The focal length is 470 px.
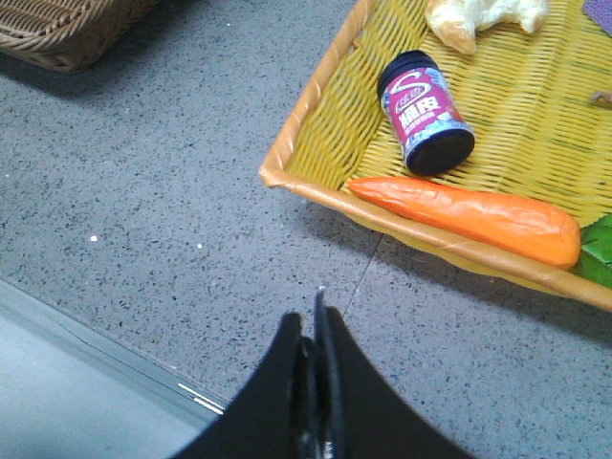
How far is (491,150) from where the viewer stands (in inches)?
13.86

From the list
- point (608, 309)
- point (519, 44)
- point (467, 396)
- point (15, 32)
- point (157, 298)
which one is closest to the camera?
point (608, 309)

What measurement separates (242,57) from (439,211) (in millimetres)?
237

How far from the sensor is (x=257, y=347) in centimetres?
28.6

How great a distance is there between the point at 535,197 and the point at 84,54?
1.200 ft

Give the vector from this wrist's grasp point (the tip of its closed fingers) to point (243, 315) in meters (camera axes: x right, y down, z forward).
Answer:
(-0.041, 0.029, 0.180)

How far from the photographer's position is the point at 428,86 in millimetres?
323

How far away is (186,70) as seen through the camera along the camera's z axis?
0.41 meters

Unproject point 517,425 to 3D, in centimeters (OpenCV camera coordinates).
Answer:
(11.8, 11.4, 26.2)

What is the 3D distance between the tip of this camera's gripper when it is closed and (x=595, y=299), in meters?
0.18

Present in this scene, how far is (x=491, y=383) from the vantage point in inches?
10.75

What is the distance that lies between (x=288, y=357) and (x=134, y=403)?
0.717 ft

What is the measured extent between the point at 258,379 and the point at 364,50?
321 mm

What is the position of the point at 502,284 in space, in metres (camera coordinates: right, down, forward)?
(0.128, 0.043, 0.305)

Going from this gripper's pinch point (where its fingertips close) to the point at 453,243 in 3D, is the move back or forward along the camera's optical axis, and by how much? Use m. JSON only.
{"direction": "forward", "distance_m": 0.128}

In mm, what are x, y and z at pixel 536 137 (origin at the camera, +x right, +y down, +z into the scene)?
(178, -62, 361)

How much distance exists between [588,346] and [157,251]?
0.910ft

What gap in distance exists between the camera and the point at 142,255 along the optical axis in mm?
319

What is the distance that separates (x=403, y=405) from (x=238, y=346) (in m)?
0.23

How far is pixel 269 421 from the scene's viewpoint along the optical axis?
0.07 metres

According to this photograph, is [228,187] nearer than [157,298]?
No

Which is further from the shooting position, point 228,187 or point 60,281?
point 228,187

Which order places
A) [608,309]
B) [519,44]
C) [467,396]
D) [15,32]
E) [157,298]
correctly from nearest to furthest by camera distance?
[608,309]
[467,396]
[157,298]
[15,32]
[519,44]

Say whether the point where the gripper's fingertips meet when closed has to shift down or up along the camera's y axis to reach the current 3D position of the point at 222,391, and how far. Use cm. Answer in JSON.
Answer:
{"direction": "down", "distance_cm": 6.8}

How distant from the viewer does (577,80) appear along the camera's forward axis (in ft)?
1.28

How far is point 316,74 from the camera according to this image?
31.6cm

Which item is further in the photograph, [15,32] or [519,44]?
[519,44]
